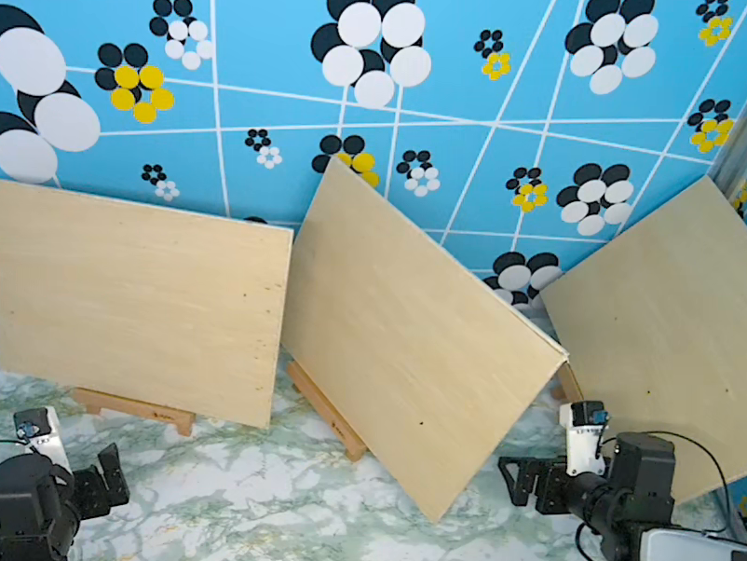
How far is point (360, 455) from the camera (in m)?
1.025
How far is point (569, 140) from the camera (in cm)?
100.6
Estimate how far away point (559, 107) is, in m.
0.976
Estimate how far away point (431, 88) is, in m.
0.955
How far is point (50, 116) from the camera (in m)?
0.983
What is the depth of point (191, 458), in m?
1.042
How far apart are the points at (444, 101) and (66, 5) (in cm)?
52.4
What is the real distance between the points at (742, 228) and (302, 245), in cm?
61.5
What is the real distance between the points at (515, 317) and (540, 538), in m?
0.352
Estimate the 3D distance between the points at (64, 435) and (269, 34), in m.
0.655
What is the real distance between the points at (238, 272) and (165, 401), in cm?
25.8
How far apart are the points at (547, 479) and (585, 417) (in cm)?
8.8
